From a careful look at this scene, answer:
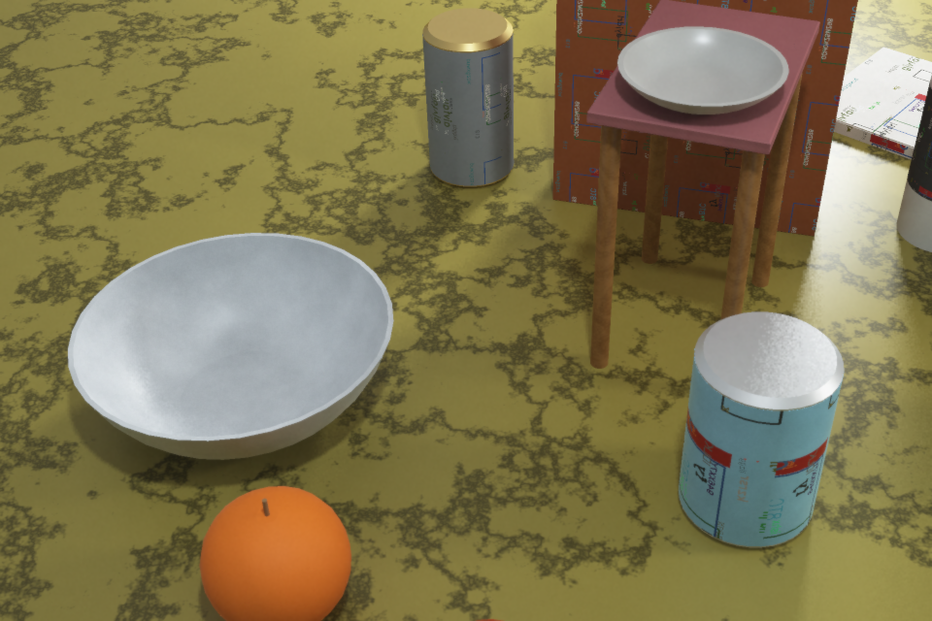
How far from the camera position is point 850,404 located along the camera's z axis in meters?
0.739

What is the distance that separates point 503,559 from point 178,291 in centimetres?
28.7

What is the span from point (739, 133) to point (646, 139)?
24.0 centimetres

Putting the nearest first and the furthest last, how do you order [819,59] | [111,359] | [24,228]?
1. [111,359]
2. [819,59]
3. [24,228]

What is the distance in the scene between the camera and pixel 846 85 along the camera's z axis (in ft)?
3.351

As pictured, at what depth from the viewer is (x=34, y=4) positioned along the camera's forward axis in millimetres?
1222

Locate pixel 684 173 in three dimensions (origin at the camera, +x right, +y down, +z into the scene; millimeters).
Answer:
(157, -99, 872)

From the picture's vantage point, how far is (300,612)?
23.03 inches

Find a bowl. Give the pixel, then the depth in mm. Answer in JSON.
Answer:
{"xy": [232, 343], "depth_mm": 791}

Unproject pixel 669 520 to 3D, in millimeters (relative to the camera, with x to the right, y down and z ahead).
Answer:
(113, 116, 671)

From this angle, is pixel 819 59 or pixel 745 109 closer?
pixel 745 109

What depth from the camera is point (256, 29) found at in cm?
116.2

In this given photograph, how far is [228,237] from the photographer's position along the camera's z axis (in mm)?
794

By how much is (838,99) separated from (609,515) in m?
0.330

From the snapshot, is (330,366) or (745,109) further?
(330,366)

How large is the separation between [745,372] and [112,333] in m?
0.388

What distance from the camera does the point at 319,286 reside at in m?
0.790

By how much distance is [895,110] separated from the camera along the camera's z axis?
988 mm
